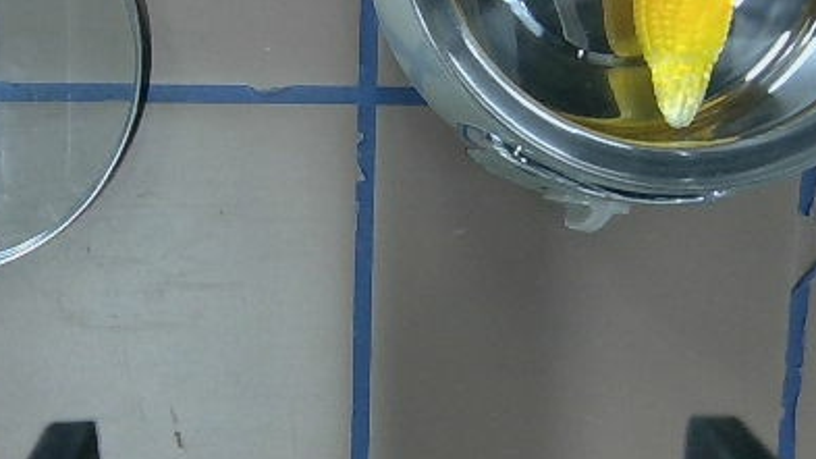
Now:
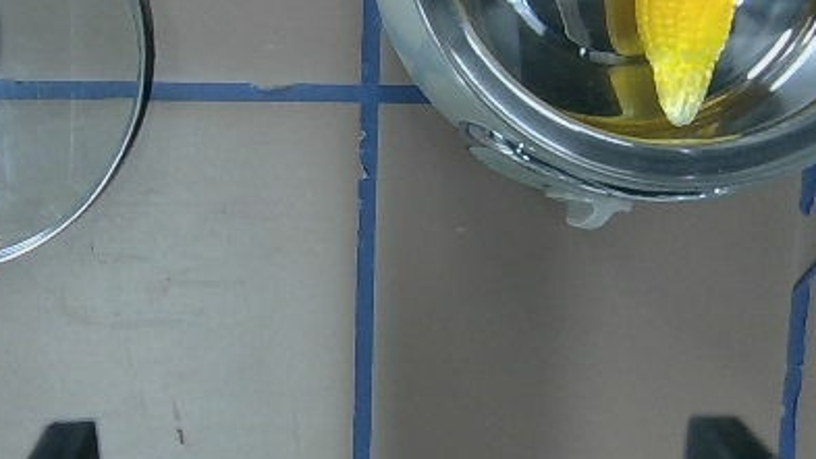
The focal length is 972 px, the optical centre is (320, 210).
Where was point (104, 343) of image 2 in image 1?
[102, 346]
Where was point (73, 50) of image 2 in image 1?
[70, 52]
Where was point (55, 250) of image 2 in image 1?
[52, 252]
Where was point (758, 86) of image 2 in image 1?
[757, 87]
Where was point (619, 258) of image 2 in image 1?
[618, 260]
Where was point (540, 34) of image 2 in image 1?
[538, 36]
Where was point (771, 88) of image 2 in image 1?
[769, 89]
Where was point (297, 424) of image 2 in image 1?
[295, 427]
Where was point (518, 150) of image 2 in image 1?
[515, 152]
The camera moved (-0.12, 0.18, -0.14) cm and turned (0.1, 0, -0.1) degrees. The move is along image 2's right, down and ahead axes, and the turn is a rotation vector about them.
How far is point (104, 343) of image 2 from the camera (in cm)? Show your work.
Match in image 1: (102, 346)
Lens distortion: small
Without the rotation = (102, 346) rotated by (-0.1, 0, 0.1) degrees = (102, 347)
Disparity in y = 347 − 343 = 4 px, too small to triangulate
Estimated depth ≈ 53.3 cm
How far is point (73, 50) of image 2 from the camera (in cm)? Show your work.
Match in image 1: (70, 52)
Lens distortion: small
Without the rotation = (70, 52) rotated by (-0.1, 0, 0.1) degrees = (70, 53)
Disparity in x = 70 − 73 = -3 px, too small to triangulate
Estimated depth ≈ 51.2 cm
